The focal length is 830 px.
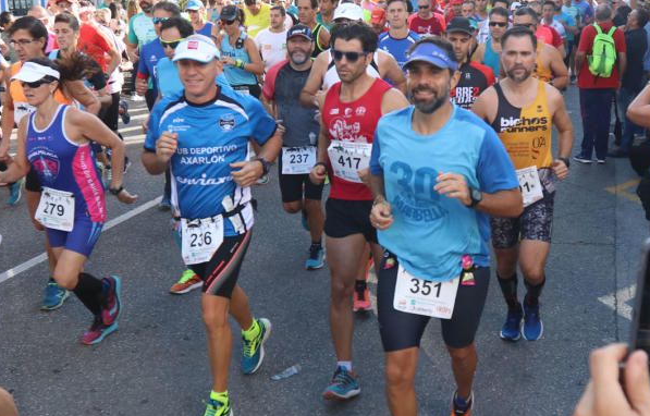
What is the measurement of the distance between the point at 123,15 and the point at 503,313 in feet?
58.9

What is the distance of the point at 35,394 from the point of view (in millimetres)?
4784

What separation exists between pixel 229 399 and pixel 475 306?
162 centimetres

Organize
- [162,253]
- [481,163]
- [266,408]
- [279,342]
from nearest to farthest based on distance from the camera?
[481,163], [266,408], [279,342], [162,253]

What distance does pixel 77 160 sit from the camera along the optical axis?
5130mm

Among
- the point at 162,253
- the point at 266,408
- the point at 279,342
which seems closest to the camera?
the point at 266,408

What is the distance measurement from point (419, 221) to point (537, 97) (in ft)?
6.45

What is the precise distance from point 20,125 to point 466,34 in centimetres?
350

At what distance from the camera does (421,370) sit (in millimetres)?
4939

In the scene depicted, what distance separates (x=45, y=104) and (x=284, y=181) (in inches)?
79.7

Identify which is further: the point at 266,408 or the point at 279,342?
the point at 279,342

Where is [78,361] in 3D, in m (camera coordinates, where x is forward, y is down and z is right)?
(5.23, 0.97, -1.55)

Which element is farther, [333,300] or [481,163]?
[333,300]

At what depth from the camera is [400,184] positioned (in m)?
3.64

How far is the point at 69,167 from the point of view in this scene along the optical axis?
5127mm

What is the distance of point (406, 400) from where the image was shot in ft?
11.6

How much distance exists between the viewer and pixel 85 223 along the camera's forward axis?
5230 mm

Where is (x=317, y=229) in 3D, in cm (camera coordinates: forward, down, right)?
(673, 17, -6)

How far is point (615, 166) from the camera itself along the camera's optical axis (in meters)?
10.4

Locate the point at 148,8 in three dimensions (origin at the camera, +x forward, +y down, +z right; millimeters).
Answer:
(11131, -2645, -2336)

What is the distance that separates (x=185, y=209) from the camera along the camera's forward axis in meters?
4.44

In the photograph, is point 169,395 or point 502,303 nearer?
point 169,395

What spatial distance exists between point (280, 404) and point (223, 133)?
1.53 m
